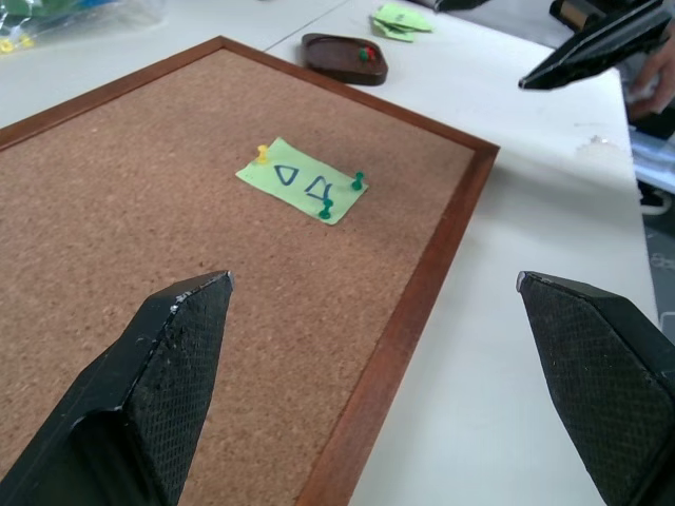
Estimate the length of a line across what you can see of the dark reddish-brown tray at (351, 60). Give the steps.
Actual span ≈ 9.2 cm
Endpoints: (300, 54), (387, 65)
Span in the image = √((387 − 300)² + (65 − 54)²) = 88 px
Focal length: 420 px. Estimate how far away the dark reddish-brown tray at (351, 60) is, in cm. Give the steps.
Depth = focal length × actual span / span in the image = 420 × 9.2 / 88 = 43.9 cm
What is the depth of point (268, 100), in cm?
36.1
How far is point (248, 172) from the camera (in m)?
0.289
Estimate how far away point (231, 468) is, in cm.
16.8
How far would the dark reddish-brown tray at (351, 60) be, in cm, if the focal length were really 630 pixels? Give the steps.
Depth = focal length × actual span / span in the image = 630 × 9.2 / 88 = 65.9 cm
